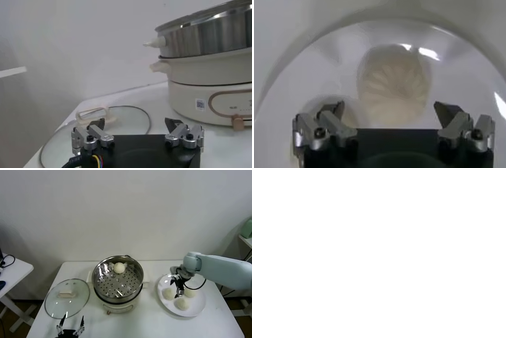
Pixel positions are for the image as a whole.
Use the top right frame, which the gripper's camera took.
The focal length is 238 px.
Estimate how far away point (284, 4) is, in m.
0.29
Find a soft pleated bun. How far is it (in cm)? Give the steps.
Location: (391, 84)
Edge pixels: (394, 44), (394, 124)
Apparent span = 124 - 44 = 80 px
True span ≈ 9.6 cm
Distance = focal length · true span / apparent span = 238 · 9.6 / 80 = 28.6 cm
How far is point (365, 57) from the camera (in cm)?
28.0
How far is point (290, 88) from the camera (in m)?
0.27
